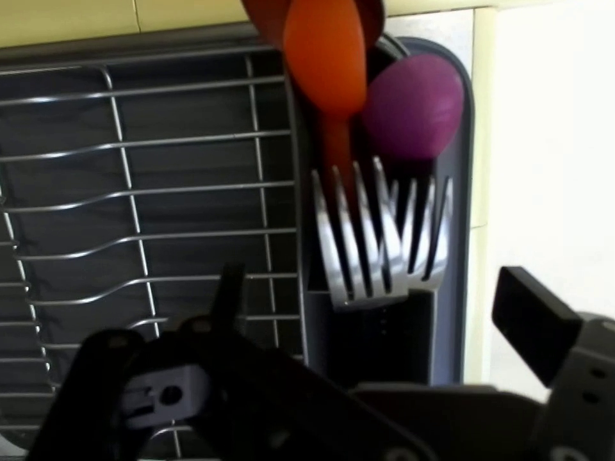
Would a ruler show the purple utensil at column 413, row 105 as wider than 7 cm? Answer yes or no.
No.
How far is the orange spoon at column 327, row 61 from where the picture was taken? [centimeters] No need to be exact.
It's 15 cm away.
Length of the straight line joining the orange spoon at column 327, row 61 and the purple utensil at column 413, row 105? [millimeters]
31 mm or so.
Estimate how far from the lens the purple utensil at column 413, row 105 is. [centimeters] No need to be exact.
It's about 15 cm away.
